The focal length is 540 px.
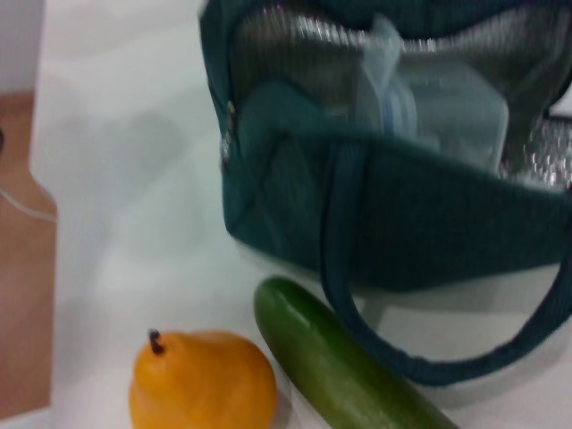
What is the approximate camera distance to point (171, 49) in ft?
1.928

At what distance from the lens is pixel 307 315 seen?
0.316 metres

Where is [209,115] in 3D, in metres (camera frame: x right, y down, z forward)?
(-0.078, -0.095, 0.511)

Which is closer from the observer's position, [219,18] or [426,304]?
[219,18]

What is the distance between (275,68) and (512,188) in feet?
0.500

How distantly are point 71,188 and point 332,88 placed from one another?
24.1 cm

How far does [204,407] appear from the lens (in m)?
0.255

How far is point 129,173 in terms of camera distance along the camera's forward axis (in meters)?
0.457

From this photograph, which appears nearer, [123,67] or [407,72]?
[407,72]

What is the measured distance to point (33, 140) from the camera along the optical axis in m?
0.487

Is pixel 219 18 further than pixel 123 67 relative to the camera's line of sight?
No

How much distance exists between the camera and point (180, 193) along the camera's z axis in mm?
442

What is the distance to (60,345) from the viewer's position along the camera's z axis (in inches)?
13.84

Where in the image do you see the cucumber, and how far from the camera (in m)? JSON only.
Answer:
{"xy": [340, 366], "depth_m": 0.288}

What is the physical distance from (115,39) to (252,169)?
38.0 cm

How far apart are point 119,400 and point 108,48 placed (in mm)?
402

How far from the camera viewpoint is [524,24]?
0.301 m

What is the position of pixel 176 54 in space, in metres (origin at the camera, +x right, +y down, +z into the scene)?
(-0.124, -0.174, 0.582)
